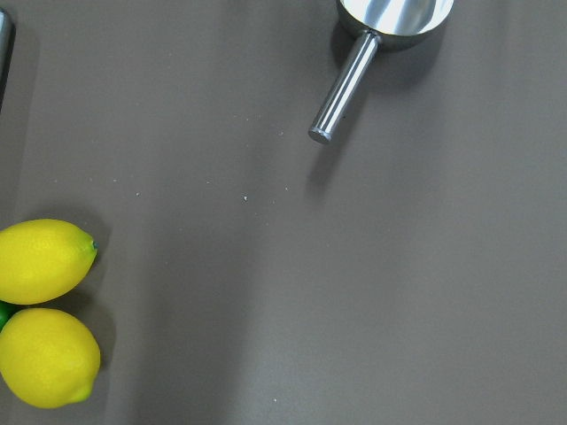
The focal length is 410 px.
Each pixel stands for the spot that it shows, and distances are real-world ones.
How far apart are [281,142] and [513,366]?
0.279 metres

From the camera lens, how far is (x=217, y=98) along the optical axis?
374 millimetres

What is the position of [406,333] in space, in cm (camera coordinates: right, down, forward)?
(10.5, 10.6, 35.5)

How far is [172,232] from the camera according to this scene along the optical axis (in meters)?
0.368

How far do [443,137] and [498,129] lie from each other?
0.048 meters

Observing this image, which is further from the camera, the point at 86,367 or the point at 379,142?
the point at 379,142

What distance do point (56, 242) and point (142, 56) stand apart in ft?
0.602

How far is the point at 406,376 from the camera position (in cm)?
35.3

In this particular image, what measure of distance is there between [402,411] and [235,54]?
1.145 ft

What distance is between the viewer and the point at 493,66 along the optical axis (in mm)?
365

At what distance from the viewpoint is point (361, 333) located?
357 millimetres

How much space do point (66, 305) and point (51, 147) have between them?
0.146m

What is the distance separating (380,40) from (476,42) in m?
0.104

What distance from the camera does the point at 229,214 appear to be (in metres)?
0.367

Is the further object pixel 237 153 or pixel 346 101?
pixel 237 153

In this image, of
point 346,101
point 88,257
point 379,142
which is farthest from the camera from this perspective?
point 379,142

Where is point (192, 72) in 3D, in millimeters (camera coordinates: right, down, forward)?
(-84, -128, 376)

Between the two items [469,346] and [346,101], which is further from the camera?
[469,346]

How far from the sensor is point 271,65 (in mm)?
373

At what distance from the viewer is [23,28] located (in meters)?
0.386

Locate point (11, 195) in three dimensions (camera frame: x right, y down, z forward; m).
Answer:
(-0.252, -0.015, 0.376)

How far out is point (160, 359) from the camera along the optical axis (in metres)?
0.362

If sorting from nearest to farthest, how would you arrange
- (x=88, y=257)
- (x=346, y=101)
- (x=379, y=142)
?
(x=346, y=101) < (x=88, y=257) < (x=379, y=142)
